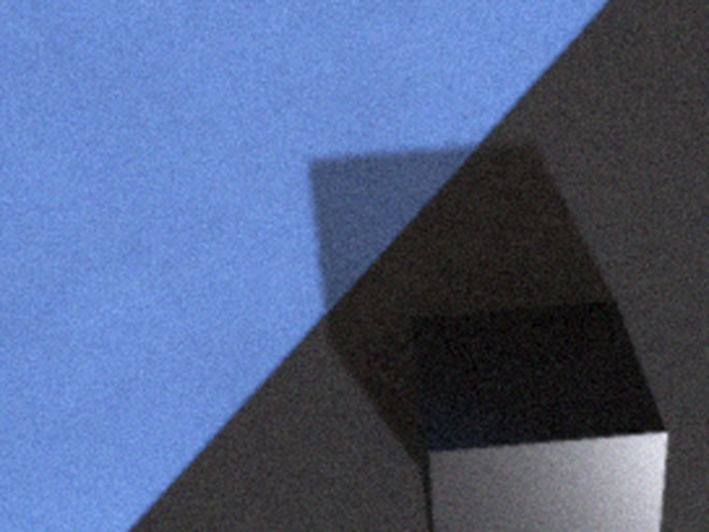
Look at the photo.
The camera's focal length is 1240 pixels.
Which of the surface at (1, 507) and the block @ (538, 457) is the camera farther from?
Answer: the surface at (1, 507)
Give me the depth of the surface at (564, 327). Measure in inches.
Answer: 6.1 inches
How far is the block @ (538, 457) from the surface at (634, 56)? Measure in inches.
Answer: 1.8 inches
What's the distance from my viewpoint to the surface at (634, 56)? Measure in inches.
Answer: 5.6 inches
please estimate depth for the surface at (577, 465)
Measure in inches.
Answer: 5.5 inches
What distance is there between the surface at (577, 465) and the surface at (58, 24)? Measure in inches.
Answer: 3.0 inches
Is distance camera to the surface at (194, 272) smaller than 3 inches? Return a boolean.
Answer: false
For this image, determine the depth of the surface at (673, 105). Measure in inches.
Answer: 5.7 inches
